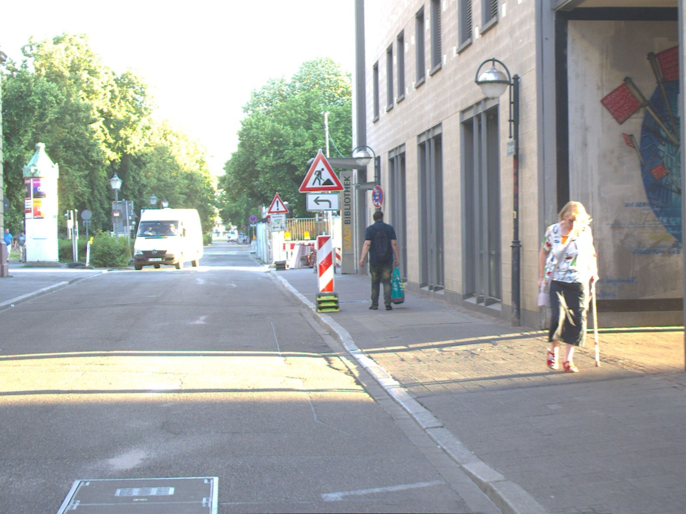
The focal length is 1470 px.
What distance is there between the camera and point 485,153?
2574 centimetres

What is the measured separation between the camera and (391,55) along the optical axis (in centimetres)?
3999

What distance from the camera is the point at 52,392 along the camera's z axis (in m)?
14.0

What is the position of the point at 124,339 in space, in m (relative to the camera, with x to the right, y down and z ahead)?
(-3.11, 1.16, 20.92)

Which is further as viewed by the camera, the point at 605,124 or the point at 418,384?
the point at 605,124

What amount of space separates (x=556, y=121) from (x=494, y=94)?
4615mm

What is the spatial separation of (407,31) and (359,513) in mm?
28581

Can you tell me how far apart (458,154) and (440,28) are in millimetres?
3479

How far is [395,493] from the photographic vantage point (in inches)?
345

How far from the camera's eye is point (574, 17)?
1924cm

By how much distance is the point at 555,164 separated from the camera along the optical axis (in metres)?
19.3

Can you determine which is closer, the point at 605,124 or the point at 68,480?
the point at 68,480

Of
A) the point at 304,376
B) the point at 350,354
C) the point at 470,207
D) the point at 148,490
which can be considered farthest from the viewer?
the point at 470,207

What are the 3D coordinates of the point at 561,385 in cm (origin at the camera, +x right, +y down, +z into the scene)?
(201, 117, 1349)

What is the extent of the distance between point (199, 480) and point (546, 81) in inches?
460

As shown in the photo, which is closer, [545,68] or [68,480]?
[68,480]

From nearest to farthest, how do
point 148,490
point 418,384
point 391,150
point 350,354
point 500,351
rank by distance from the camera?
point 148,490 < point 418,384 < point 500,351 < point 350,354 < point 391,150

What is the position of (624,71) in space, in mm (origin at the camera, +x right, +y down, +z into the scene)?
(3705, -2425, 19291)

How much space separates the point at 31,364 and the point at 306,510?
392 inches

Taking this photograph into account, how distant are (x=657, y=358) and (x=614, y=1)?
5.38 m

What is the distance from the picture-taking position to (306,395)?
13.8 meters

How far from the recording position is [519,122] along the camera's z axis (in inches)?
848

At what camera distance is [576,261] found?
46.7 feet
